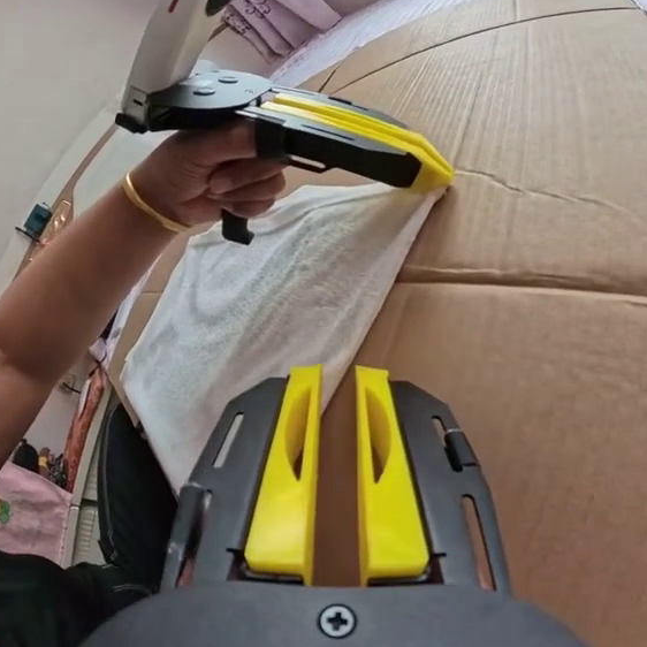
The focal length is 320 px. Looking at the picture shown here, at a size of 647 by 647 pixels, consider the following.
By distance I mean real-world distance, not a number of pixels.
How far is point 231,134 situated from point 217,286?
0.306m

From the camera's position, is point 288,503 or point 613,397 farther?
point 613,397

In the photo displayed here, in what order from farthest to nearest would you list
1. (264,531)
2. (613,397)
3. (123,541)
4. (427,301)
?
(123,541), (427,301), (613,397), (264,531)

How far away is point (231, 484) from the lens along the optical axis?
0.069 metres

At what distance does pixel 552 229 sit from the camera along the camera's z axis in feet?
0.545

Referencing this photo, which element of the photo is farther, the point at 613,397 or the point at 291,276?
the point at 291,276

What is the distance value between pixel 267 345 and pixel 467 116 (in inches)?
11.91

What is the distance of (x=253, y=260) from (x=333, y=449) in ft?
0.890

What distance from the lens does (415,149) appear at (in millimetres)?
194

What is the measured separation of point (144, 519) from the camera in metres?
0.562

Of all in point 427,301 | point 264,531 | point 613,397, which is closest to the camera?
point 264,531

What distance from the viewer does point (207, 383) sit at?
345mm

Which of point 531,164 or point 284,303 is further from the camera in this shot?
point 284,303

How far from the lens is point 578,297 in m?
0.139

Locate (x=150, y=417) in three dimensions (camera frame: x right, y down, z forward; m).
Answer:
(-0.270, 0.136, 0.443)

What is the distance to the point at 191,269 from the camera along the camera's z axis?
0.577m

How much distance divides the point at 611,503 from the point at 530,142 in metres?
0.255

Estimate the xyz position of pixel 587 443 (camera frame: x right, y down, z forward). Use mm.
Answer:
(120, 50, 108)

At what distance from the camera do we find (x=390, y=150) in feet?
0.592

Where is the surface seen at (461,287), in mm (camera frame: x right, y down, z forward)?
(87, -25, 195)

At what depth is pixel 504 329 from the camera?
0.533 feet

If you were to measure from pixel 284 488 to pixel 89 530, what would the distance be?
156.9cm

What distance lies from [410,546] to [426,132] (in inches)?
14.38
